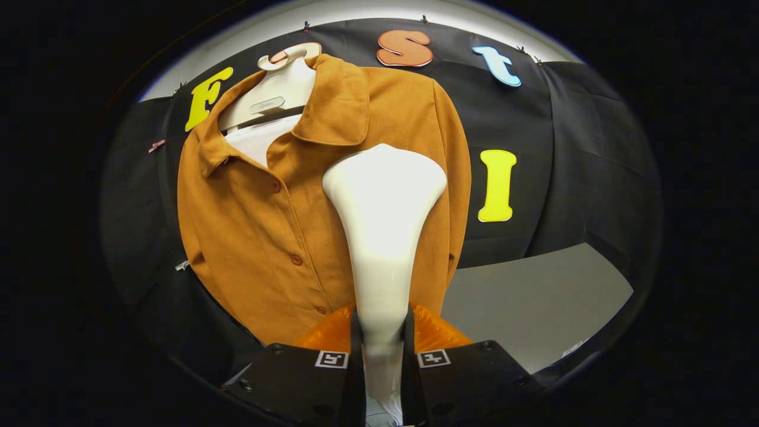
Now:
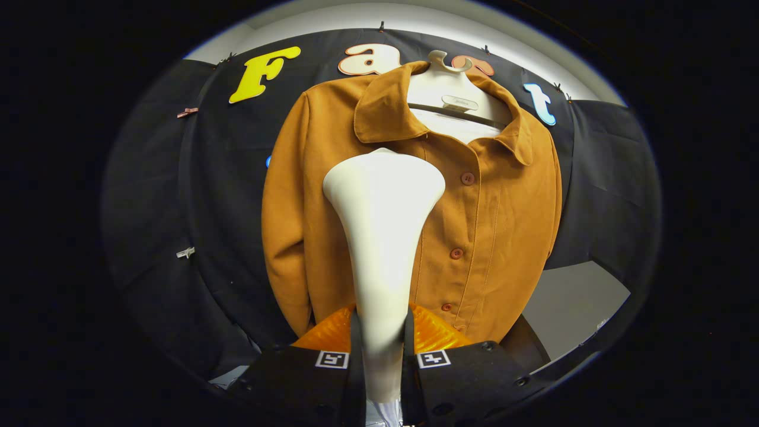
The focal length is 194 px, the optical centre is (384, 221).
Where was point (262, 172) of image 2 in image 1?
hidden
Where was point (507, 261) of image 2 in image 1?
hidden
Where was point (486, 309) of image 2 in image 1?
hidden
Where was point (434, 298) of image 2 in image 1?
[303, 301]
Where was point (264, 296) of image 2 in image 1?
hidden
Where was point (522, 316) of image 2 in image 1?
hidden
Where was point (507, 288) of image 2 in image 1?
hidden
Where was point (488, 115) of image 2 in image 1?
[311, 99]
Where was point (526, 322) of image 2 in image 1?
hidden
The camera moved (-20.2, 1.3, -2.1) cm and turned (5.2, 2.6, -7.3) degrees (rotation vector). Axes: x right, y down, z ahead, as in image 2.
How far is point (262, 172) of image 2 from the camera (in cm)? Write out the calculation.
Match in image 1: hidden, so can't triangulate
Estimated depth ≈ 51.7 cm
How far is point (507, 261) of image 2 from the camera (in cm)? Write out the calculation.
Match in image 1: hidden, so can't triangulate
Estimated depth ≈ 22.3 cm
